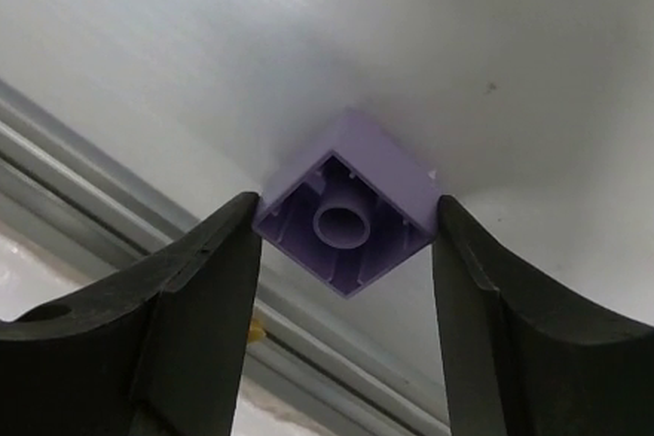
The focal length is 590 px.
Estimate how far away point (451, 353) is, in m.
0.110
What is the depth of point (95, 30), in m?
0.141
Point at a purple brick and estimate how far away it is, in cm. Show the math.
Location: (350, 207)
Edge pixels: (299, 262), (406, 155)
Span in the image = sqrt((406 - 299)^2 + (262 - 155)^2) = 151 px
Actual span: about 3.6 cm
Distance = focal length * actual span / span in the image = 590 * 3.6 / 151 = 14.1 cm
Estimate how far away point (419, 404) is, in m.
0.193
